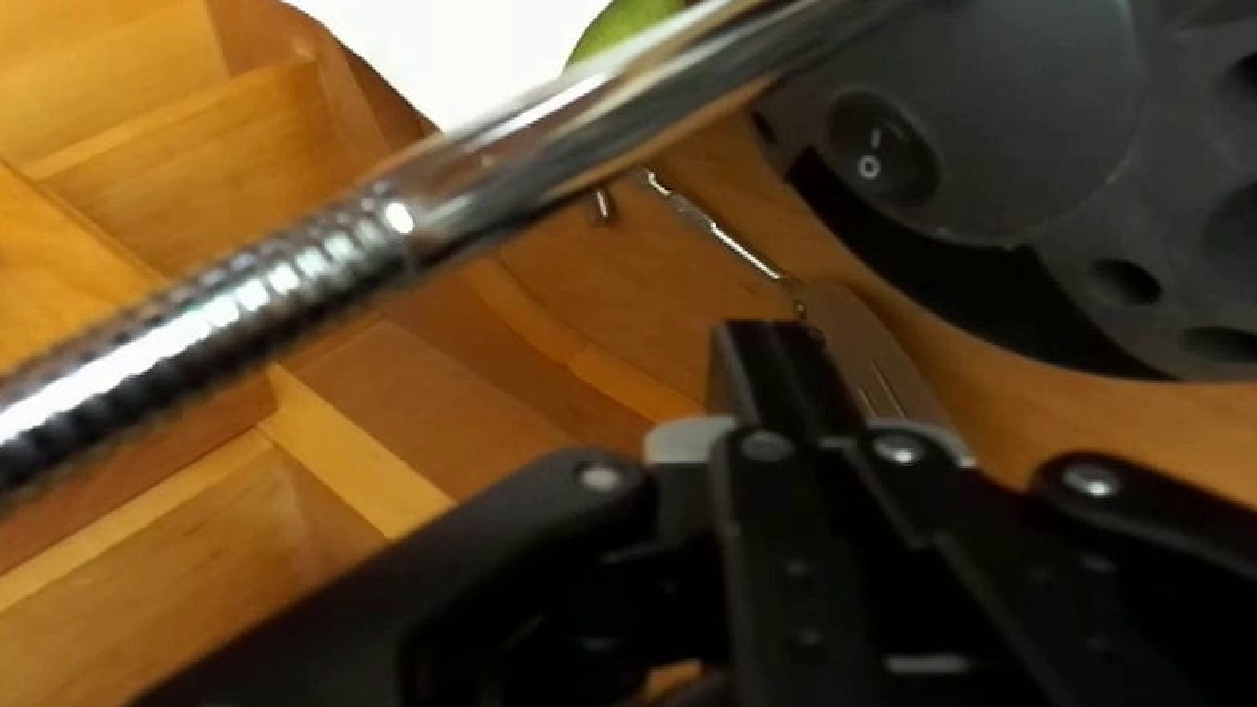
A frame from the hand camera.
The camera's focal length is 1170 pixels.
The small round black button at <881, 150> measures 0.9 in across.
